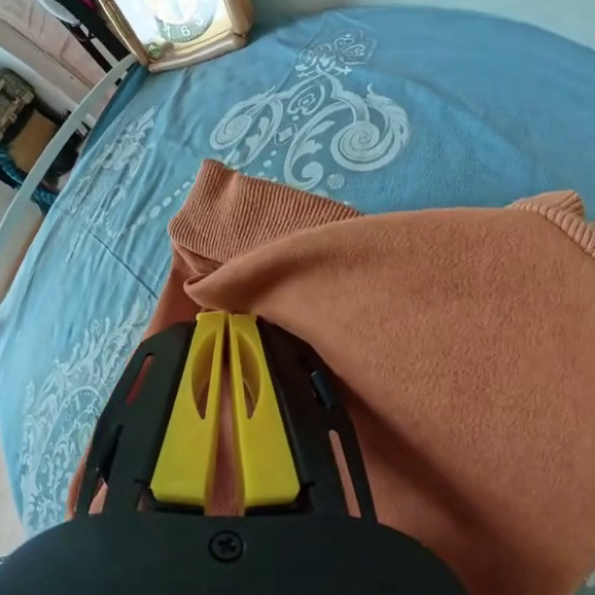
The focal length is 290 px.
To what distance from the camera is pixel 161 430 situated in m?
0.06

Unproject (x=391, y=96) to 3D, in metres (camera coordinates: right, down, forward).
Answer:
(0.082, -0.157, 0.198)

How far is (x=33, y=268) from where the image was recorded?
373 millimetres

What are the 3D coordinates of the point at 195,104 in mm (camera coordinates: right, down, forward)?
(-120, -258, 320)

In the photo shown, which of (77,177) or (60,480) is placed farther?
(77,177)

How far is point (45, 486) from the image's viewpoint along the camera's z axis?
7.12 inches

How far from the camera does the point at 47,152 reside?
1.279 feet

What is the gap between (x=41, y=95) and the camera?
88.9 centimetres

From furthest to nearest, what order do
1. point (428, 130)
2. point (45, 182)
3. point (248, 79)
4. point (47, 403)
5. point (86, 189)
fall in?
1. point (45, 182)
2. point (86, 189)
3. point (248, 79)
4. point (47, 403)
5. point (428, 130)

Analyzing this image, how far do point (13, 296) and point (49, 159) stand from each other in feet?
0.95

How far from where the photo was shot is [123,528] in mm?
36

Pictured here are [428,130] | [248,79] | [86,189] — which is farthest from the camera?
[86,189]

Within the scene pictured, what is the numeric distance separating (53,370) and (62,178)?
148.3 cm

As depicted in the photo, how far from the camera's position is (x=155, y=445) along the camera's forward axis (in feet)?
0.19

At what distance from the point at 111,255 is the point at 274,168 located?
0.20 meters

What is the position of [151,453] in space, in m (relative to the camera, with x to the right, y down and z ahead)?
(-0.034, 0.038, 0.057)

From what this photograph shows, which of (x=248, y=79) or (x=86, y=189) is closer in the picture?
(x=248, y=79)

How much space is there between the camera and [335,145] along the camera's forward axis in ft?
0.66

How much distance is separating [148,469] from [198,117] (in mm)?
370

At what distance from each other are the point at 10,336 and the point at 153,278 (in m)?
0.38

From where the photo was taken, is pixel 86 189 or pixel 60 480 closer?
pixel 60 480

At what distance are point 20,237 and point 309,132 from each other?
224.3cm

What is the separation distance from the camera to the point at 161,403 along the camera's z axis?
6.9cm
